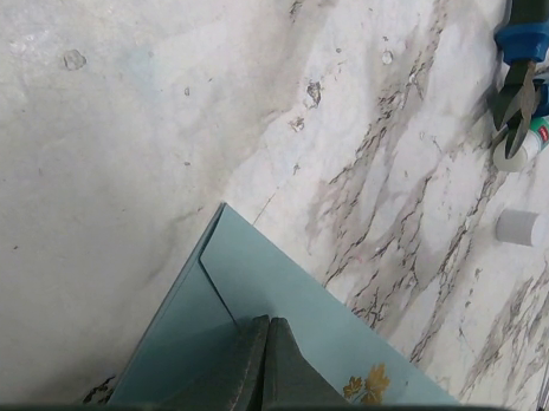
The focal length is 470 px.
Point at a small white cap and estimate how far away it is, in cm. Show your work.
Pixel: (517, 227)
Opposite edges: (497, 224), (545, 231)
Size in the image = √((545 − 497)² + (231 − 224)²) = 49 px
Physical size ≈ 2.8 cm
Distance from the camera = focal length × physical size ÷ size in the image = 470 × 2.8 ÷ 49 = 26.9 cm
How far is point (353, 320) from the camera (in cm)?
19.1
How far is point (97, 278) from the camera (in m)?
0.113
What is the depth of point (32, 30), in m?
0.092
